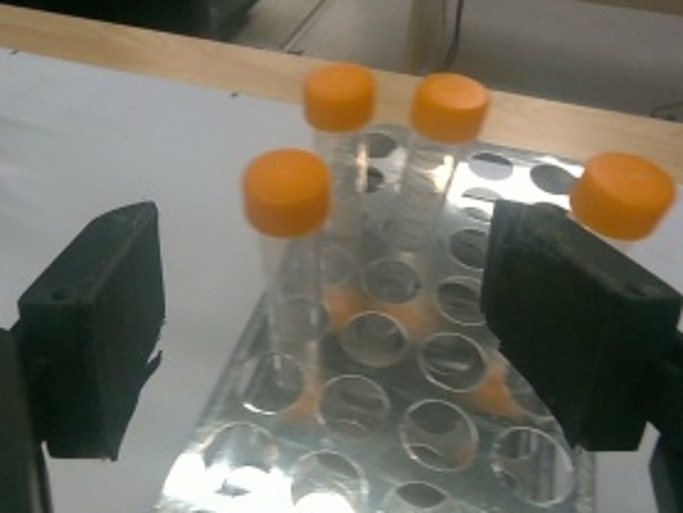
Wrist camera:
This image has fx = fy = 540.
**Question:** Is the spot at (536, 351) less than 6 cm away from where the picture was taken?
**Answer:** No.

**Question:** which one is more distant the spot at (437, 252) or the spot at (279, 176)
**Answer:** The spot at (437, 252) sits farther back.

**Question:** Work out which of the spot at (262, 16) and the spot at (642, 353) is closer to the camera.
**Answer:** It looks like the spot at (642, 353) is nearer.

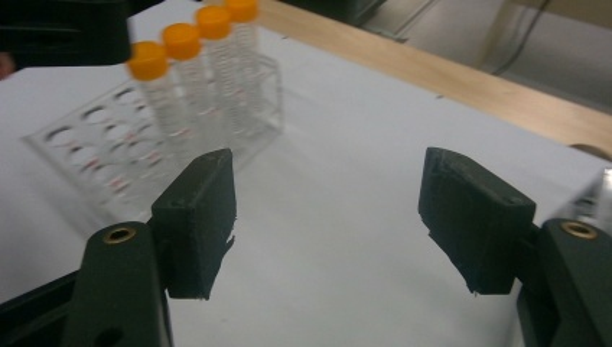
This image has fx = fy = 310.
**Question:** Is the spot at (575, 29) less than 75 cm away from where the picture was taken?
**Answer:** No.

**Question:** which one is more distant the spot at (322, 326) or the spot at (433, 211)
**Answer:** The spot at (322, 326) sits farther back.

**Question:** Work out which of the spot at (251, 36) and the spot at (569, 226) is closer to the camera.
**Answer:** It looks like the spot at (569, 226) is nearer.

